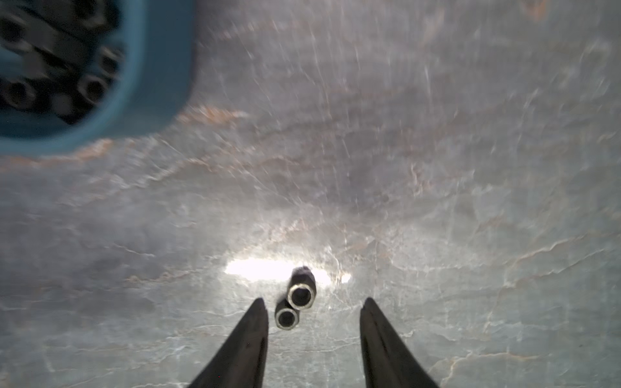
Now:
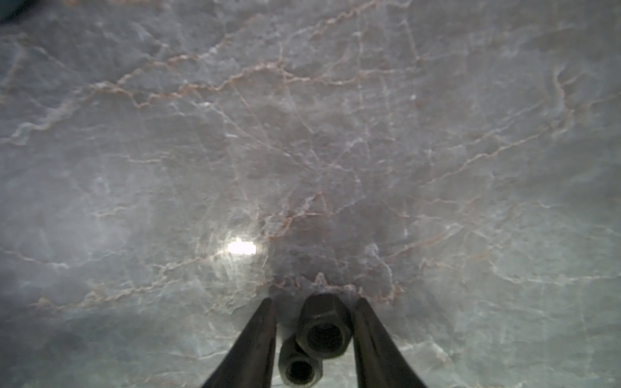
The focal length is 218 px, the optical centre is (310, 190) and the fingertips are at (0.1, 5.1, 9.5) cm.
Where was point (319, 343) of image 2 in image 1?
[298, 300]
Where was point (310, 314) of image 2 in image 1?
[294, 283]
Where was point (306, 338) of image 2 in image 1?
[291, 297]
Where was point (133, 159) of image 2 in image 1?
[204, 197]
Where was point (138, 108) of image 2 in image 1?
[211, 172]
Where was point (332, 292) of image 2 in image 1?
[306, 273]
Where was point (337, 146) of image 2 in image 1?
[311, 196]
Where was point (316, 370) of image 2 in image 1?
[296, 317]
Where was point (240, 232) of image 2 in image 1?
[257, 238]
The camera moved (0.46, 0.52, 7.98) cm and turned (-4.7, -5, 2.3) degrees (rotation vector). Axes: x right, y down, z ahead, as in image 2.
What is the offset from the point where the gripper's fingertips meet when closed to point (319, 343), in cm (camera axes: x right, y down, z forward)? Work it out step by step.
Match in image 1: (298, 300)
Lens distortion: small
Without the rotation = (298, 300) rotated by (4.7, 5, -2.3) degrees = (321, 278)
Shift in y = 278 - 343 = -65 px
Pixels from centre = 278 - 190 = 88 px
Depth = (focal length * move down - pixels from centre * move ahead) / shift = (218 * 0.52 - 88 * 7.98) / (-65) = (113.36 - 702.24) / (-65) = -588.88 / (-65) = 9.1 cm
Right of the camera ~ 0.4 cm
Down from the camera ~ 6.0 cm
Offset = (right, down, depth) - fingertips = (0.4, 6.0, 9.1) - (0.1, 5.1, 9.5) = (0.3, 0.9, -0.4) cm
If I closed now, would that point be between the fingertips? yes
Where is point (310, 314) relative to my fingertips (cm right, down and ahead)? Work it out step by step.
Match in image 1: (294, 283)
Lens distortion: small
Without the rotation = (294, 283) rotated by (4.7, 5, -2.3) degrees = (317, 263)
Shift in y = 263 - 314 = -51 px
Pixels from centre = 263 - 190 = 73 px
Depth = (focal length * move down - pixels from centre * move ahead) / shift = (218 * 0.52 - 73 * 7.98) / (-51) = (113.36 - 582.54) / (-51) = -469.18 / (-51) = 9.2 cm
Right of the camera ~ 0.0 cm
Down from the camera ~ 4.9 cm
Offset = (right, down, depth) - fingertips = (0.0, 4.9, 9.2) - (0.1, 5.1, 9.5) = (-0.1, -0.2, -0.3) cm
If I closed now, would that point be between the fingertips? yes
